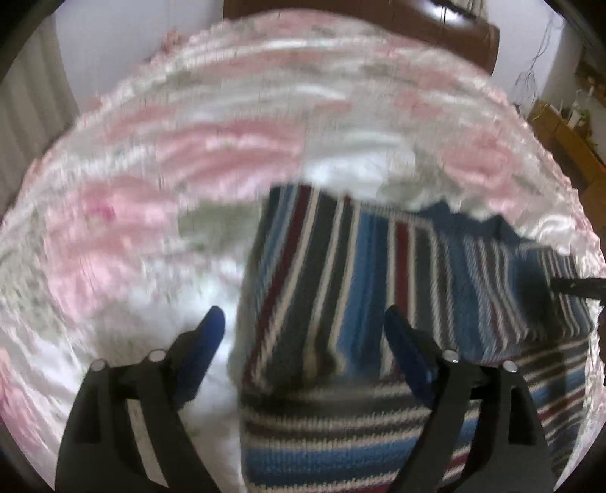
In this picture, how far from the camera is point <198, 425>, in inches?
4.5

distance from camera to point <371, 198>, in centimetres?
25.2

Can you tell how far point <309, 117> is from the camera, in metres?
0.326

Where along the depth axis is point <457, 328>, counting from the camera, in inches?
6.8

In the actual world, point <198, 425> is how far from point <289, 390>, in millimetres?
73

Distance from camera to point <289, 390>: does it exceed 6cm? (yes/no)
Yes.

